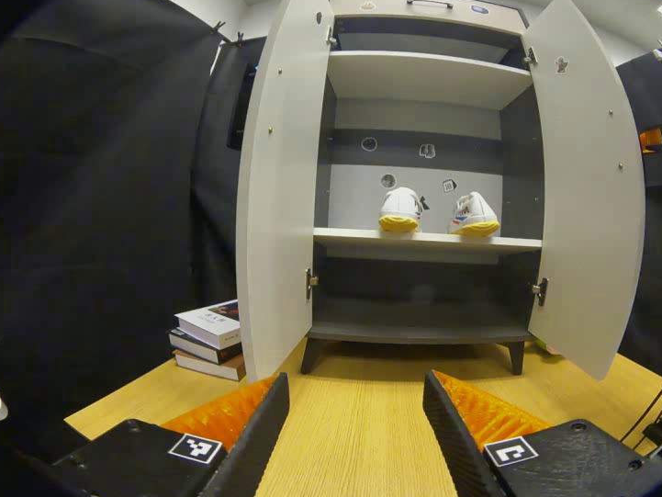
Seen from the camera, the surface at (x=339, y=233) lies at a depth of 20.2 inches.
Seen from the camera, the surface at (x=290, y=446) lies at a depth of 12.6 inches.
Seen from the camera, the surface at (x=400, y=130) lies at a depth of 27.7 inches.
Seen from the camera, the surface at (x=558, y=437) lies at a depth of 2.1 inches.
